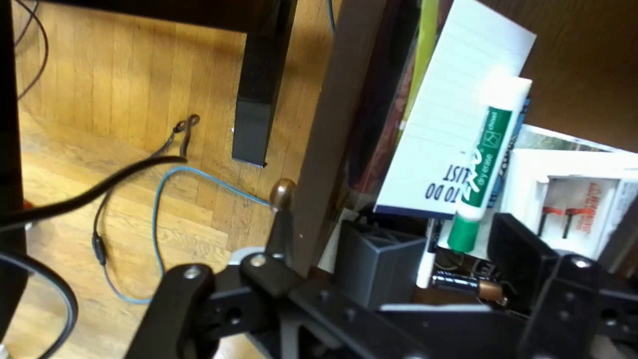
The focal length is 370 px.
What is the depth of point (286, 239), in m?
0.131
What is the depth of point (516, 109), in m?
0.212
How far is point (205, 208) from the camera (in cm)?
94.5
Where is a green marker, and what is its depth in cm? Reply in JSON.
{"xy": [484, 162], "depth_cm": 22.5}
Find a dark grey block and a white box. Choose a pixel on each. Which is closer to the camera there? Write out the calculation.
Dark grey block: at (383, 259), depth ≈ 24.3 cm
White box: at (562, 199), depth ≈ 21.6 cm
Depths: 21.6 < 24.3
Answer: white box
